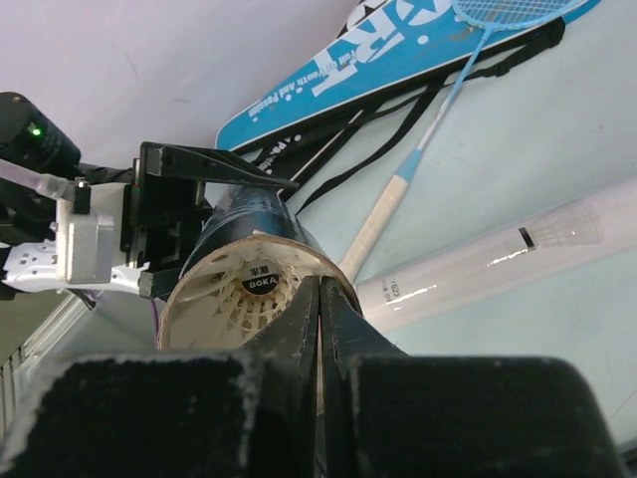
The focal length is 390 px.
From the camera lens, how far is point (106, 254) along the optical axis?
23.5cm

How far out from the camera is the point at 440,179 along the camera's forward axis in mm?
516

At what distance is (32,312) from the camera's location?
824mm

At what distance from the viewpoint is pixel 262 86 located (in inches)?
30.51

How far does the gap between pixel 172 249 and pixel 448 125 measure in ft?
1.361

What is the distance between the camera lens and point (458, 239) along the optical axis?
18.53 inches

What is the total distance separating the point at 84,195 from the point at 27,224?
0.149 metres

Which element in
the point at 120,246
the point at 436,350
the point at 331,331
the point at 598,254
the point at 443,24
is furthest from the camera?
the point at 443,24

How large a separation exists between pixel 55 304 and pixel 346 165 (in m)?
0.711

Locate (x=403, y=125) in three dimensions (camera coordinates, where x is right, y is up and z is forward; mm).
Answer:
(119, 169, 572)

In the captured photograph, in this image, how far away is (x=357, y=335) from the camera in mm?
89

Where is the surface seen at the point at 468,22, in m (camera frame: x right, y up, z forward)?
(0.212, 0.319, 0.562)

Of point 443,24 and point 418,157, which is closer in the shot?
point 418,157

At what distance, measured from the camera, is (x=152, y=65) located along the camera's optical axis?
645mm

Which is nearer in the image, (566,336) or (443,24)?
(566,336)

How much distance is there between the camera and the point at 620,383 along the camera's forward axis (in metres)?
0.346

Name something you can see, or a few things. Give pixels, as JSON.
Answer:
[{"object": "shuttlecock", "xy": [249, 289]}]

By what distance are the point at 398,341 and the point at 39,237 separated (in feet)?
1.241
